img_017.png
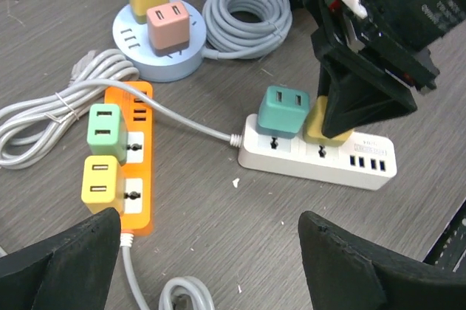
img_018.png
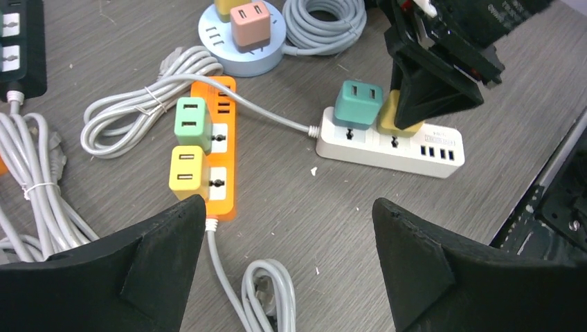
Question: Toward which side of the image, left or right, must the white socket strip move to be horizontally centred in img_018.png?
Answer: Left.

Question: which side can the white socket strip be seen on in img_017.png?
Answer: Right.

